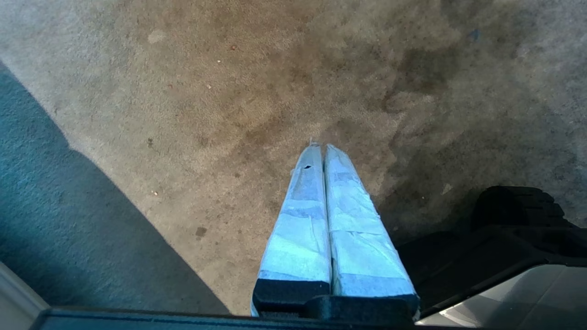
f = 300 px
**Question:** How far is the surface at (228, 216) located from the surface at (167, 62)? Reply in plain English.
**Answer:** The surface at (167, 62) lies at a distance from the surface at (228, 216) of about 27.8 centimeters.

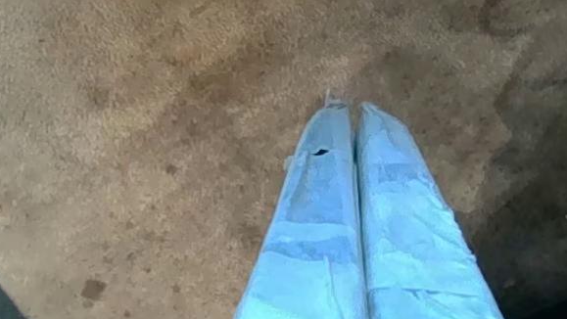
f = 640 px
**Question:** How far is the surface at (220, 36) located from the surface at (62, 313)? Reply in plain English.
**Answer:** The surface at (62, 313) lies at a distance from the surface at (220, 36) of about 28.6 centimeters.

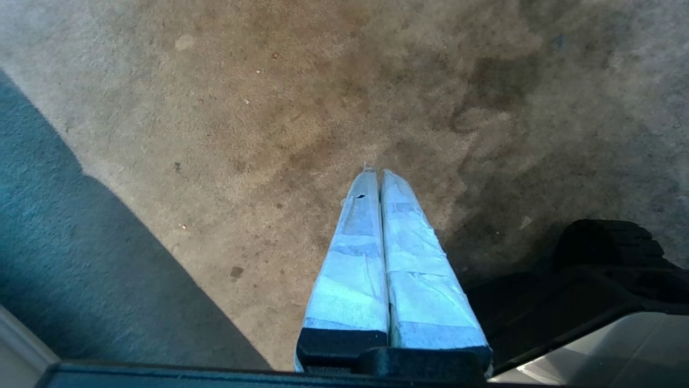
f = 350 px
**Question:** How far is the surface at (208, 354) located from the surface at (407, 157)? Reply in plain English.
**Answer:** The surface at (407, 157) lies at a distance from the surface at (208, 354) of about 47.8 centimeters.

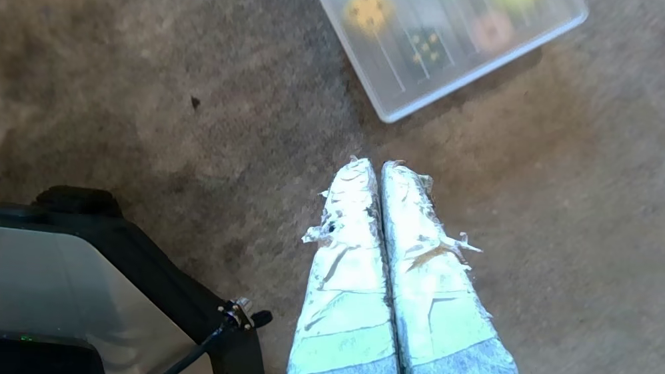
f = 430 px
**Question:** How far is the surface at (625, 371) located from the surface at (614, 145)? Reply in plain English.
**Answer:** The surface at (614, 145) lies at a distance from the surface at (625, 371) of about 33.6 centimeters.

